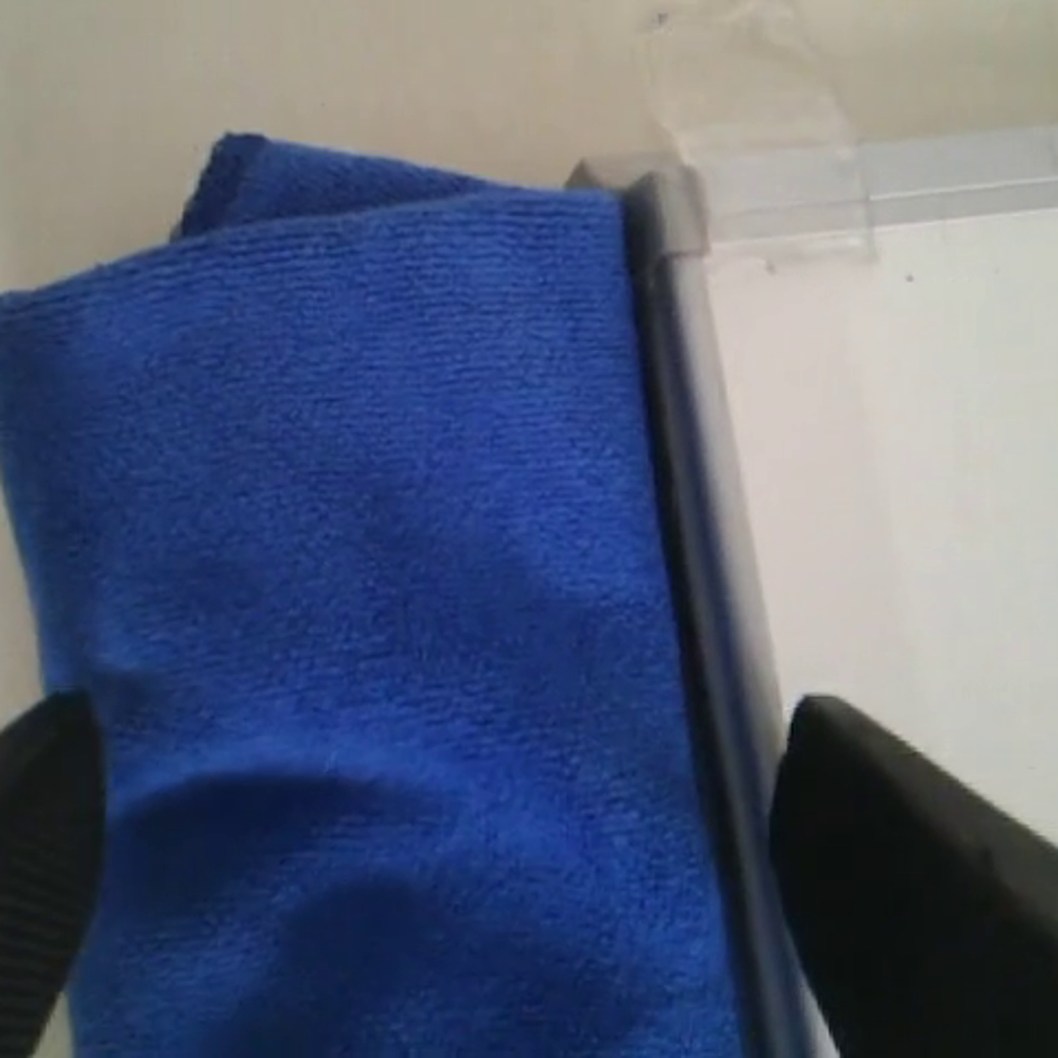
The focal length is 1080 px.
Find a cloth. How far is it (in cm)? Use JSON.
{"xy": [358, 660], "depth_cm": 11.6}
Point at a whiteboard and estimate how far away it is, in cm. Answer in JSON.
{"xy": [951, 483], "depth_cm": 16.2}
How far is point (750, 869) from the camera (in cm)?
11.6
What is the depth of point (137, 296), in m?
0.121
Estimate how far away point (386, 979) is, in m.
0.116
